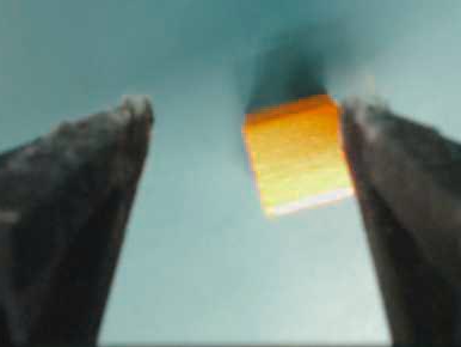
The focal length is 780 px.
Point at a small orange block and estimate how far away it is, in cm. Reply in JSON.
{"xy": [290, 138], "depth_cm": 20.2}
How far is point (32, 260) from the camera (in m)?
0.093
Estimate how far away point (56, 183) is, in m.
0.103
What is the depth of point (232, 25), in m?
0.223
